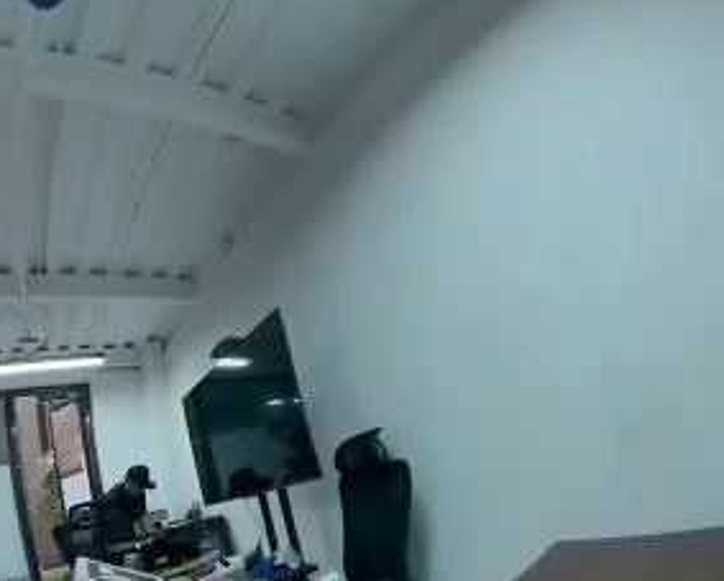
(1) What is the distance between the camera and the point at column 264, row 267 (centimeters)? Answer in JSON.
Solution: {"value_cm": 237.8}
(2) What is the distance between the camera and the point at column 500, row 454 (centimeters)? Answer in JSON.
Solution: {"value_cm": 112.9}
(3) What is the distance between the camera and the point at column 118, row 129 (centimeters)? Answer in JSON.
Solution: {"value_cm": 189.8}
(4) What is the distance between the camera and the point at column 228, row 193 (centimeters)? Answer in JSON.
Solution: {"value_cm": 253.8}
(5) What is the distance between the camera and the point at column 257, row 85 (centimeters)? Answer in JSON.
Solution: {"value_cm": 191.7}
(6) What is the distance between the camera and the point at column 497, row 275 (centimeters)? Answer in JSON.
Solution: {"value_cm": 125.7}
